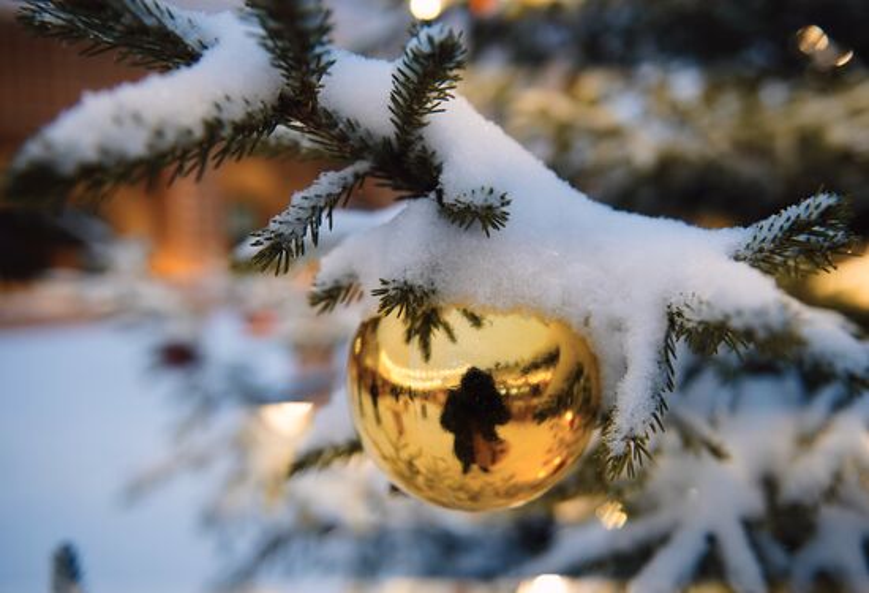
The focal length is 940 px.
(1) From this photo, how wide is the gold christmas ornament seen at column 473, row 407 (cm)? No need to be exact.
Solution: 8 centimeters.
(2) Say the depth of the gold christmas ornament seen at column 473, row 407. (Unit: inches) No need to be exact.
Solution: 12 inches.
